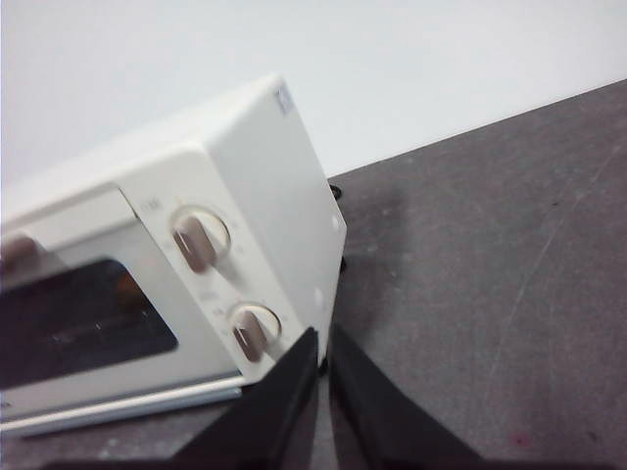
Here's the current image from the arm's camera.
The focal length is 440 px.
Operator: how much further back is pixel (191, 22) compared to pixel (99, 278)
Robot: Depth difference is 347 millimeters.
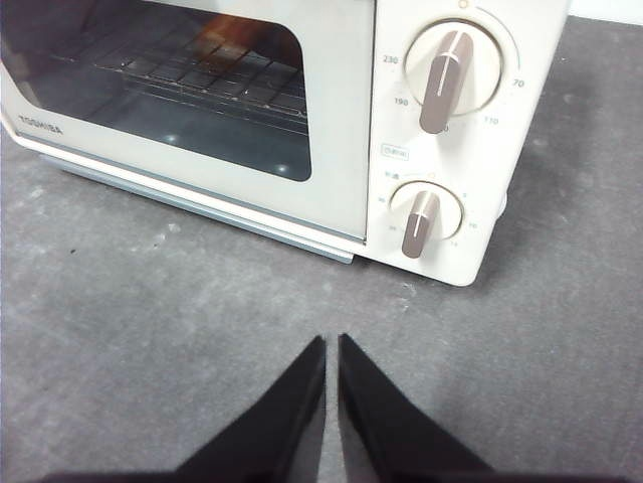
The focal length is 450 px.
Operator: how much further back is pixel (36, 225) compared to pixel (138, 348)
Robot: Depth difference is 71 millimeters.
